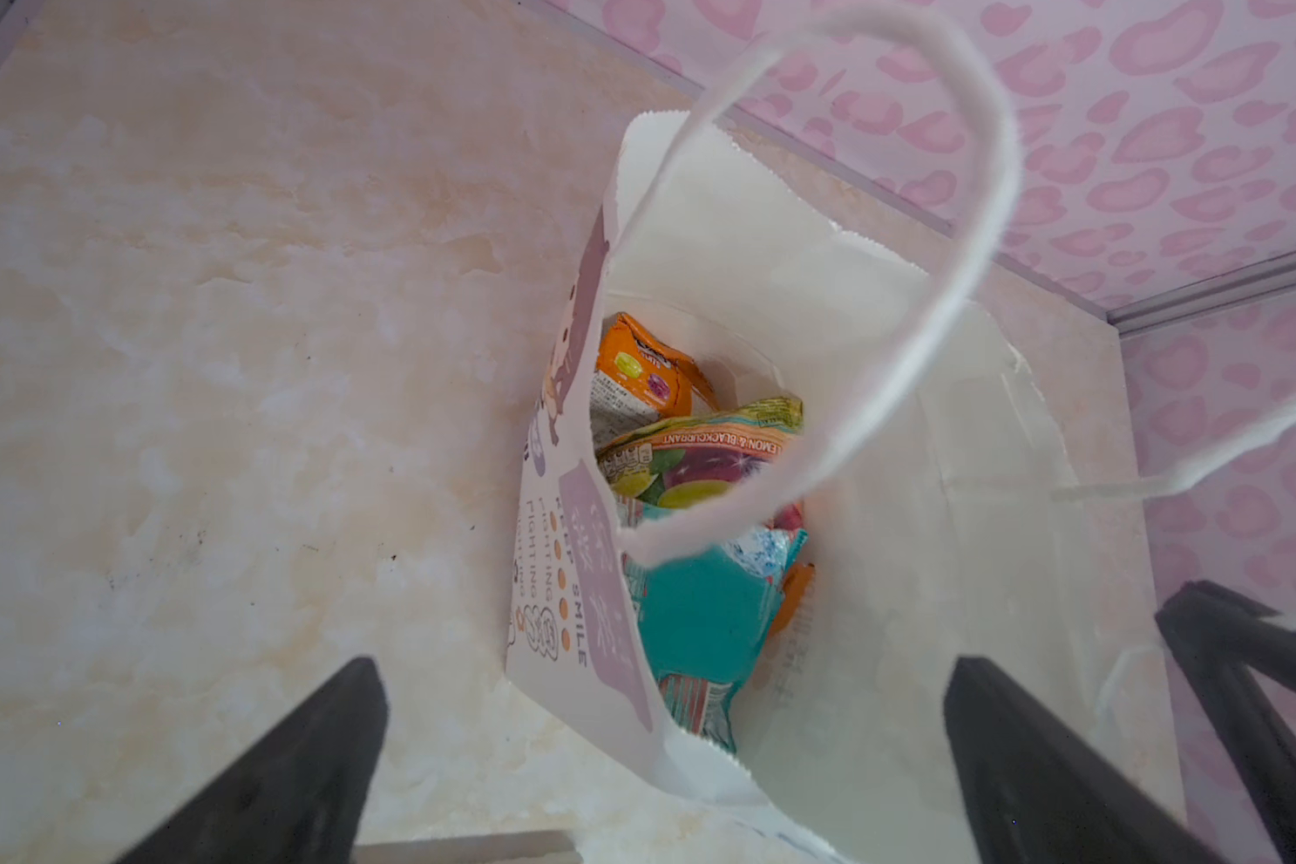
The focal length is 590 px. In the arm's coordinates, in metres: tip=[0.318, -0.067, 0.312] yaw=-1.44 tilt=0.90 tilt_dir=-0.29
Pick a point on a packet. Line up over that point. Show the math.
Packet: at (647, 381)
Spot straight below the gripper: (420, 608)
Offset right in the picture: about 0.104 m
Offset up in the picture: about 0.122 m
Picture right, in the arm's axes = (cos(yaw), sin(yaw)) = (cos(-1.44), sin(-1.44)) = (0.130, -0.991)
Picture up, in the arm's axes = (-sin(yaw), cos(yaw)) = (0.991, 0.130)
Move = offset right * picture right + offset up * picture up = 0.104 * (0.130, -0.991) + 0.122 * (0.991, 0.130) = (0.134, -0.087) m
Target = tip + move = (0.318, -0.067) + (0.134, -0.087) = (0.452, -0.154) m
Length of the move = sqrt(0.134^2 + (-0.087)^2) = 0.160 m
Already lined up (within 0.02 m)? 0.160 >= 0.02, so no
